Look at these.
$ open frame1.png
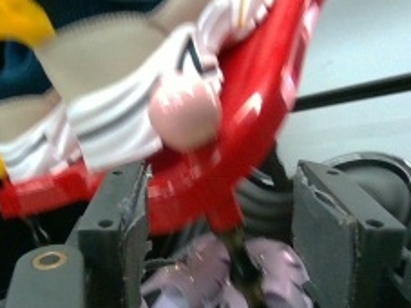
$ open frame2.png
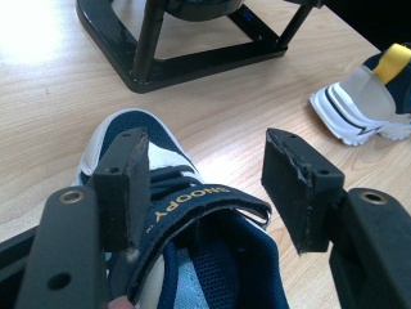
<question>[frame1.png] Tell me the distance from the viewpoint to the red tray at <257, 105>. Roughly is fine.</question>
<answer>About 18 centimetres.</answer>
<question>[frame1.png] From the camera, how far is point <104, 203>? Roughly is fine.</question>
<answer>About 8 centimetres.</answer>
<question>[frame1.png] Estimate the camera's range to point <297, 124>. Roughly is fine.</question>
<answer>About 185 centimetres.</answer>
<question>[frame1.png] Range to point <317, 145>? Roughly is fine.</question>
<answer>About 182 centimetres.</answer>
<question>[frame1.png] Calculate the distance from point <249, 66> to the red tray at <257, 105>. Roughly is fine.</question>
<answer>About 4 centimetres.</answer>
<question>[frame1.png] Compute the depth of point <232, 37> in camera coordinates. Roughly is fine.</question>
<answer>About 23 centimetres.</answer>
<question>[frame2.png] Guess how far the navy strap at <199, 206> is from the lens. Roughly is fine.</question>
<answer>About 12 centimetres.</answer>
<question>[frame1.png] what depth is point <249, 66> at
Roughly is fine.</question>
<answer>About 21 centimetres.</answer>
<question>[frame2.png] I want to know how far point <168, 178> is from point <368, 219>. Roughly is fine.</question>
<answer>About 12 centimetres.</answer>
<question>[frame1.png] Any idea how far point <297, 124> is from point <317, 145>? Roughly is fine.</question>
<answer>About 13 centimetres.</answer>
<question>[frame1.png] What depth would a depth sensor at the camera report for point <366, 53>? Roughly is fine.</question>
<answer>About 157 centimetres.</answer>
